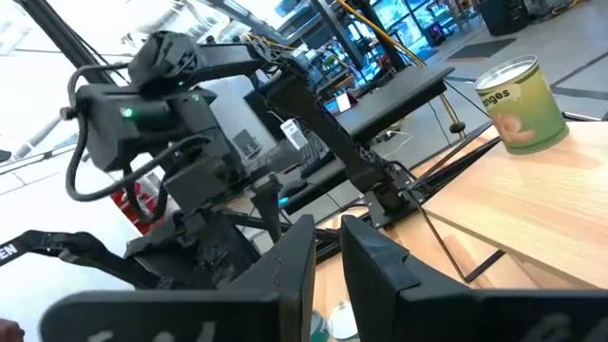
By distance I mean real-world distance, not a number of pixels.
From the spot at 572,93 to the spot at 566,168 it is 2.615 metres.
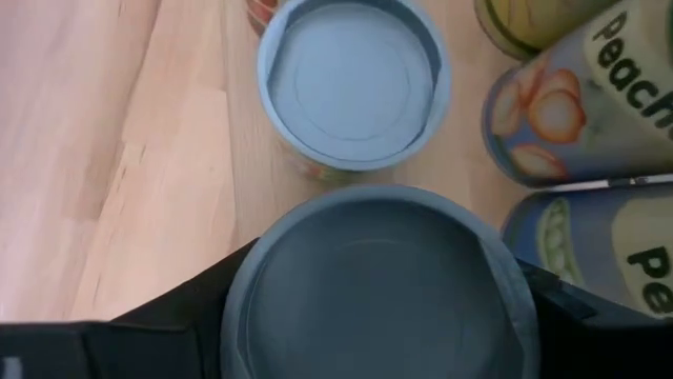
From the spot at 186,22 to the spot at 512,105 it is 0.288 metres.
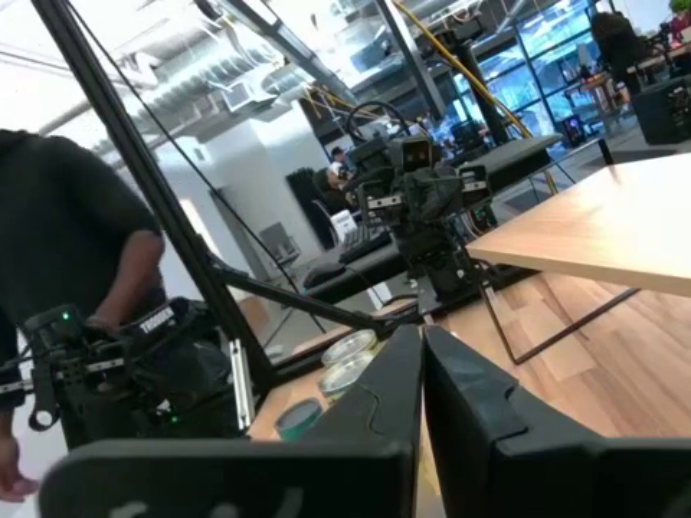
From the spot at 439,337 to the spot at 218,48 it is 4.738 metres.
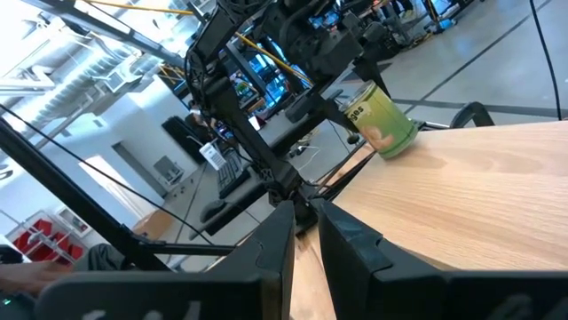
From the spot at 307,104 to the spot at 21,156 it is 0.579 metres.
